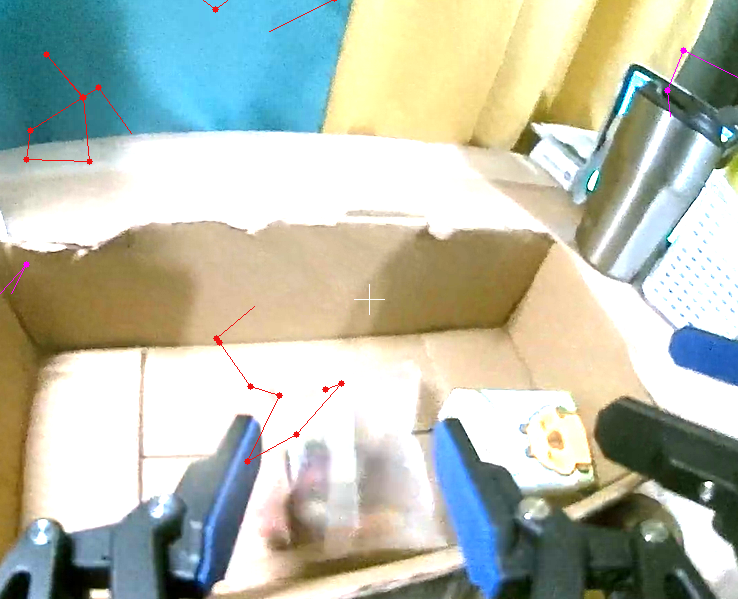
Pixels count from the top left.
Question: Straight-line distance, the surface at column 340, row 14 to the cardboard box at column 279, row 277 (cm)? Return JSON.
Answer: {"answer_cm": 27.1}

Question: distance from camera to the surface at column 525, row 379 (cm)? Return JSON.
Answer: {"answer_cm": 21.5}

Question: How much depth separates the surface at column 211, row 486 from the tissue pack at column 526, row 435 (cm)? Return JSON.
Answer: {"answer_cm": 7.8}

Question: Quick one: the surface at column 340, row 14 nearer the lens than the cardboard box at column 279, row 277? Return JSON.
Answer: {"answer": false}

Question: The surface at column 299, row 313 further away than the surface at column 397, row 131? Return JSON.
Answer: {"answer": false}

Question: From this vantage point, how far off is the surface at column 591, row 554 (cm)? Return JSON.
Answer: {"answer_cm": 6.3}

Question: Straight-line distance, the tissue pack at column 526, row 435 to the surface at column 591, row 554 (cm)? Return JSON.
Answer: {"answer_cm": 9.6}

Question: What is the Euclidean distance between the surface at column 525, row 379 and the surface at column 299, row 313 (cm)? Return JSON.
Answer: {"answer_cm": 12.5}

